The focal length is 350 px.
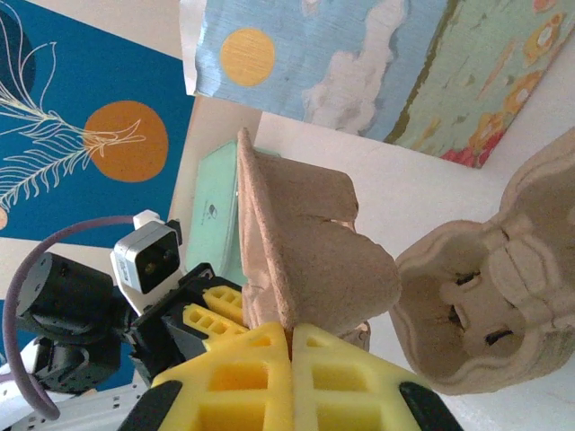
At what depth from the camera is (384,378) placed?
0.065m

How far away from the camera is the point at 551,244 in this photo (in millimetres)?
196

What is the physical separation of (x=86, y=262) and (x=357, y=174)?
1.889 ft

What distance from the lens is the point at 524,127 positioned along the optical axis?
0.297 metres

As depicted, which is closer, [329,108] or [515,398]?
[329,108]

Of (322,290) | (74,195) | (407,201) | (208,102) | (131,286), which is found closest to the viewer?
(322,290)

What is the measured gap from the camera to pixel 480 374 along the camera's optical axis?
0.214m

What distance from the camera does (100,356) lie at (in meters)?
0.334

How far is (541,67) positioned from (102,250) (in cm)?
75.6

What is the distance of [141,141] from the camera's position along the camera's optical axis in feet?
2.351

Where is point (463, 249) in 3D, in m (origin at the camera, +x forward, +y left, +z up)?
(0.251, -0.127, -0.024)

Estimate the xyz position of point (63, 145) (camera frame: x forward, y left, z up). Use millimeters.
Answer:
(656, 417, 132)

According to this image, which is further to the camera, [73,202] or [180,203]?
[180,203]

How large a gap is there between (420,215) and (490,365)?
0.613ft

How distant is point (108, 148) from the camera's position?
692 mm

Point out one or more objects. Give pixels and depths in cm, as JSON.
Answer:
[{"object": "carrier", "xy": [305, 251], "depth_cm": 11.1}]

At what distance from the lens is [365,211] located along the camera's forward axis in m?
0.443

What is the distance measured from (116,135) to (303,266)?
0.700 m
